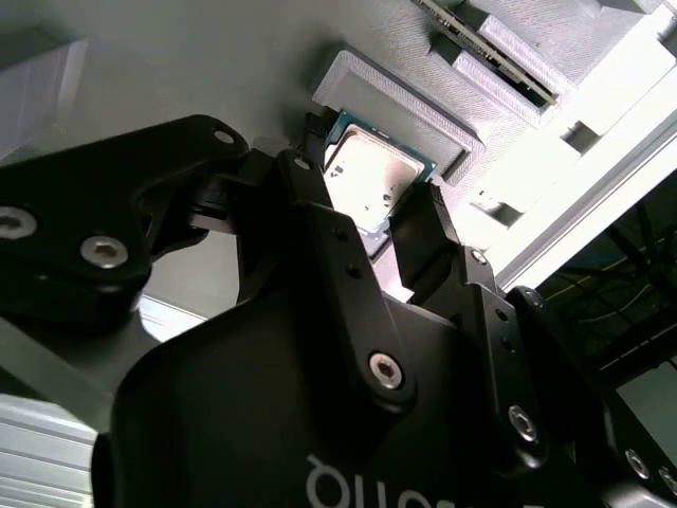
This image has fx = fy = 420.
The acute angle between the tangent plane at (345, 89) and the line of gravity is 87 deg.
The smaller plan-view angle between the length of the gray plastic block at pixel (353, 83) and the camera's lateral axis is 31 deg.
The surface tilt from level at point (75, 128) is 0 deg.
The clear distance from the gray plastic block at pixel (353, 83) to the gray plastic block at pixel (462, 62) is 0.011 metres.
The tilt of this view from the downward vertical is 38 deg.
